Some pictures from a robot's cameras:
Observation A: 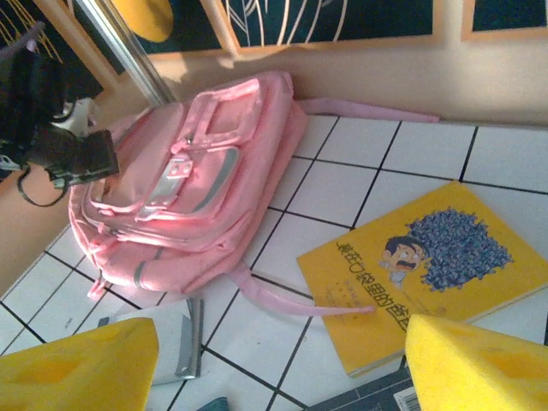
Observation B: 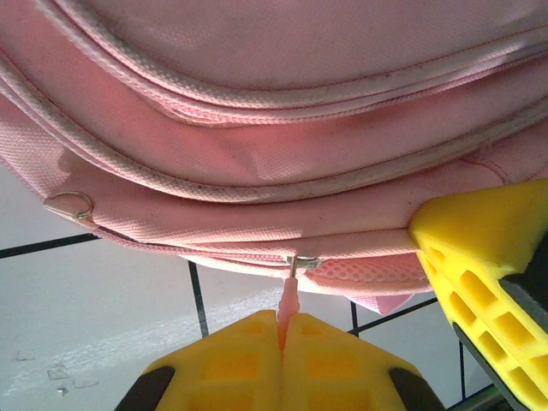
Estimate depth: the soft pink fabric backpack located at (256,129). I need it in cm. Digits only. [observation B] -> 10.0
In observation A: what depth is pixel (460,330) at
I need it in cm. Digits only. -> 7.8
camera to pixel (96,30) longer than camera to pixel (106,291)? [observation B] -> Nope.
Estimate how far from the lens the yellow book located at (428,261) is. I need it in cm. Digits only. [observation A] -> 34.5
